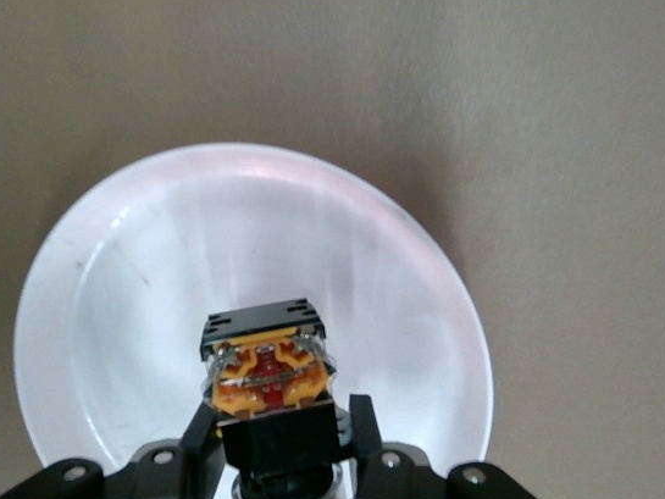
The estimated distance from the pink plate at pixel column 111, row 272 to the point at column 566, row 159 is 17.7 cm.
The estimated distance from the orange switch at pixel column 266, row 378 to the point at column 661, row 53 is 16.3 cm.
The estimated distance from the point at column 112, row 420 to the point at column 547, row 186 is 19.9 cm.
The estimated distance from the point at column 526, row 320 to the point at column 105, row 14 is 19.6 cm.
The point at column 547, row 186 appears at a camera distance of 16.8 cm.
